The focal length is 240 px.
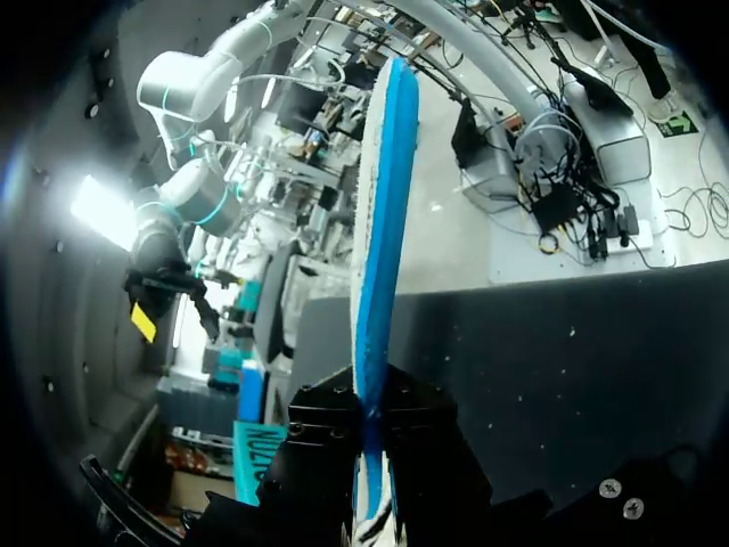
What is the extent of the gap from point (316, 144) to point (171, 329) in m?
4.518

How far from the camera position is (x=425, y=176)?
5.318 feet

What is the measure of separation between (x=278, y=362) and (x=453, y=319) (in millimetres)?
1249

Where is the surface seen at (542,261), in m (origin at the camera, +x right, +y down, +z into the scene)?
(0.605, -0.065, 0.694)

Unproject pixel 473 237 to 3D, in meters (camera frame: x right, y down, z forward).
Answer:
(0.507, -0.210, 1.112)

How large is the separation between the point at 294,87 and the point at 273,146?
1.807ft

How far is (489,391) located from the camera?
171mm

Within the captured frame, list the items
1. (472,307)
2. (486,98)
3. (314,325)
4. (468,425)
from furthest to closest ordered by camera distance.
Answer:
(486,98), (314,325), (472,307), (468,425)

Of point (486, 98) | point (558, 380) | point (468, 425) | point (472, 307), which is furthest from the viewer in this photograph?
point (486, 98)

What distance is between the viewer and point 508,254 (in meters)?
0.832

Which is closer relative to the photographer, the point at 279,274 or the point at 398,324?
the point at 398,324

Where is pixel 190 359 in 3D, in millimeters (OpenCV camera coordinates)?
(-3668, 1617, 3684)

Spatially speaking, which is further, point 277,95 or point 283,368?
point 277,95

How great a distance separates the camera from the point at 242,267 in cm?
372.5

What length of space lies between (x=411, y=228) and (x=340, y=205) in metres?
0.890

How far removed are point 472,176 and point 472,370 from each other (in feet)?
2.731

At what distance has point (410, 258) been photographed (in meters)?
1.536

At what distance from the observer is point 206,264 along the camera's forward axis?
4.048 ft

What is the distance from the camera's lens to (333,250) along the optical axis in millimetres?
2728

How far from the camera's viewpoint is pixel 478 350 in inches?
7.68

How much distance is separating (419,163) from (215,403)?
2.342 metres

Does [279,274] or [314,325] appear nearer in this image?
[314,325]

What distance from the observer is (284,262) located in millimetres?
1325
